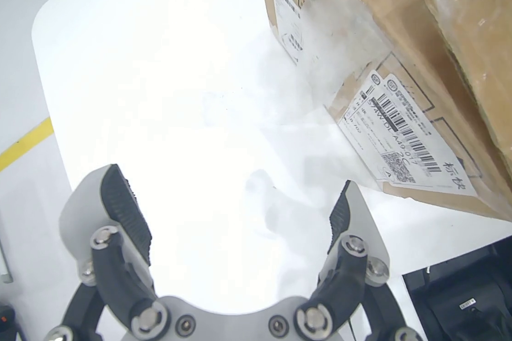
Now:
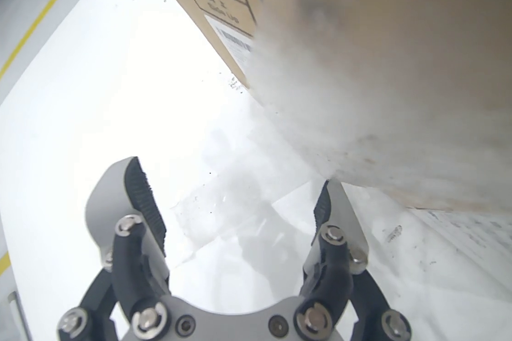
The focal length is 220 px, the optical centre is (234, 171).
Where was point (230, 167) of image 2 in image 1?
[284, 85]
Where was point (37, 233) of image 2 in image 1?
[94, 122]
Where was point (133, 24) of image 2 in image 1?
out of view
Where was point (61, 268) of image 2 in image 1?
[120, 150]
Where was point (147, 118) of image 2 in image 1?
[218, 37]
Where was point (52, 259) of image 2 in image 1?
[110, 143]
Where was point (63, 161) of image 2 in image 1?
[129, 62]
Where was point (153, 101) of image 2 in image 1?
[226, 24]
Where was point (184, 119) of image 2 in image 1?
[252, 44]
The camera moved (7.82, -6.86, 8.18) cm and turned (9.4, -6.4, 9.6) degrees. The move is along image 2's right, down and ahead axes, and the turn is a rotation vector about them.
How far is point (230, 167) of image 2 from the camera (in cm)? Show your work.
Same point in image 1: (284, 85)
Lens distortion: small
Without the rotation = (284, 85) rotated by (-9.4, 6.4, -9.6) degrees = (295, 114)
Parallax in x = 295 - 230 = 65 px
Pixels from centre = 295 - 234 = 61 px
Depth = (focal length × move right - pixels from centre × move ahead) / parallax = (220 × 7.82 - 61 × 8.18) / 65 = (1720.4 - 498.98) / 65 = 1221.42 / 65 = 18.8 cm
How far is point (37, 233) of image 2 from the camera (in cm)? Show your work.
Same point in image 1: (94, 122)
Lens distortion: too large to triangulate
Depth ≈ 27.5 cm
